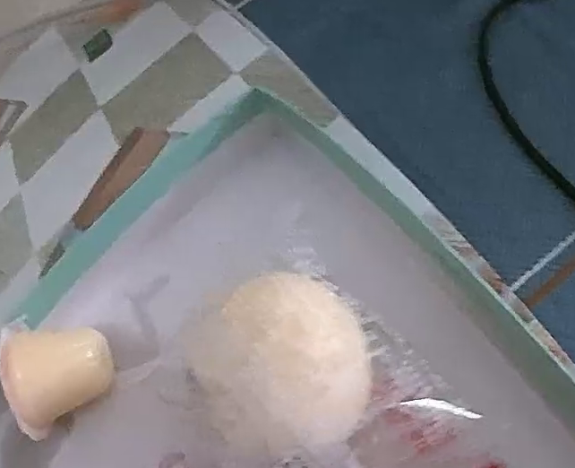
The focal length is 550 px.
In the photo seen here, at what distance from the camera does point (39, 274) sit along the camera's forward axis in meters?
0.259

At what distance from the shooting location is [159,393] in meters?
0.199

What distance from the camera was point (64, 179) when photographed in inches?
11.18

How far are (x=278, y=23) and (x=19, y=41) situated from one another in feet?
0.744

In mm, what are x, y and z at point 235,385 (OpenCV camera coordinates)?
(-14, 39, 141)

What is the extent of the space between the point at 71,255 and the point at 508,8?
21.5 cm

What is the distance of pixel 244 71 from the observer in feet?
0.859

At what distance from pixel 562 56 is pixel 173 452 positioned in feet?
0.723

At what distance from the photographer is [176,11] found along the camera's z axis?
12.49 inches

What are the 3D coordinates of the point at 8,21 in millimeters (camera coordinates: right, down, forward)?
(-223, -182, 379)

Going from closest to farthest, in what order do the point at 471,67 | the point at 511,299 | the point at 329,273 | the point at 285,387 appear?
the point at 285,387 < the point at 511,299 < the point at 329,273 < the point at 471,67

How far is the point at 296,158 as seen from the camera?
217 mm

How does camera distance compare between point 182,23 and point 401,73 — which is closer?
point 401,73

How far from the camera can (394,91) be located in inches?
8.85

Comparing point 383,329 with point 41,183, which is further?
point 41,183

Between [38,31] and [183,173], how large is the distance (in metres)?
0.250

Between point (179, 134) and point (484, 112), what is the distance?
137 millimetres

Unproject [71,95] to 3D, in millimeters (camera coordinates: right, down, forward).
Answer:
(-136, -93, 323)

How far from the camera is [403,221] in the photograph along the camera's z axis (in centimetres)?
17.2

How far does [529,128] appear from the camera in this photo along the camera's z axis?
19.4cm

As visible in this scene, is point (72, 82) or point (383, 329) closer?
point (383, 329)

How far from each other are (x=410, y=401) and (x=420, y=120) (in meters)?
0.112

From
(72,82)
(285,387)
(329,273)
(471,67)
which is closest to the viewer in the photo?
(285,387)
